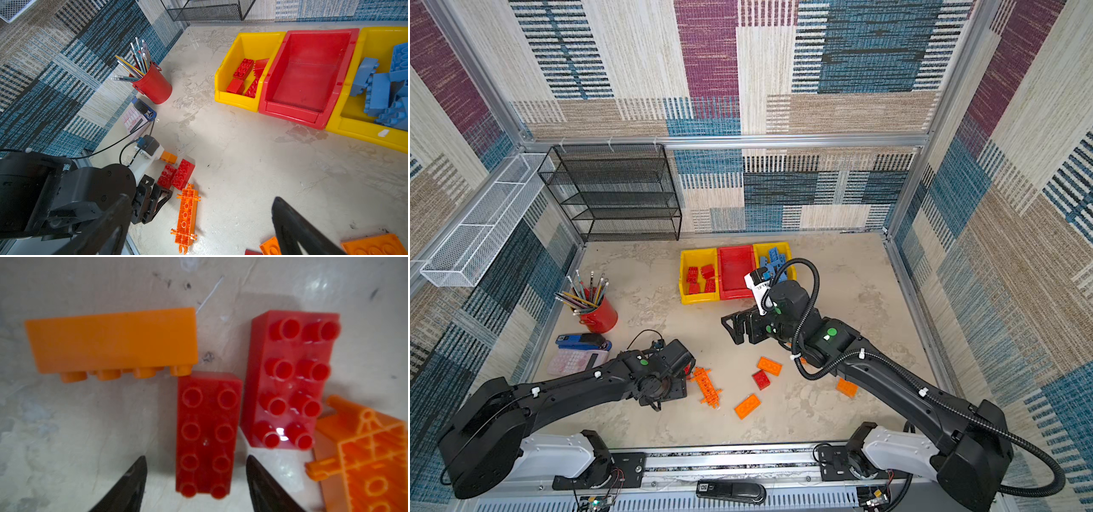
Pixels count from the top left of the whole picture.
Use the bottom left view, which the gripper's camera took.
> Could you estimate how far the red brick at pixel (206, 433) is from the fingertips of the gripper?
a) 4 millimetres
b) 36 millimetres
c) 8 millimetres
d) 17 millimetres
b
